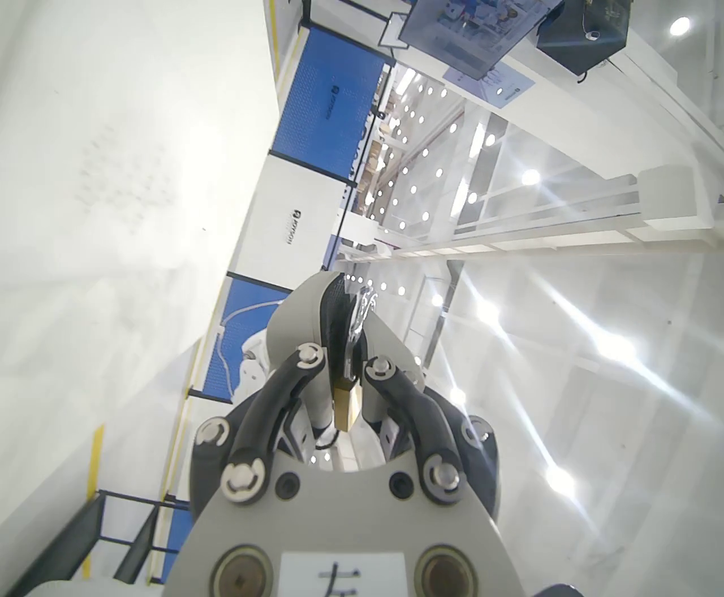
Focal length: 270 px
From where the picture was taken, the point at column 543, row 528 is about 20.0 feet away.
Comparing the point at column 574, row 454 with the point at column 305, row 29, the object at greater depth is the point at column 574, row 454.
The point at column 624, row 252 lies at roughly 18.1 feet from the camera.
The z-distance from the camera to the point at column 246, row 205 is 2.2 feet.
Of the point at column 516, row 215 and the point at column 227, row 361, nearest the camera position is the point at column 227, row 361.
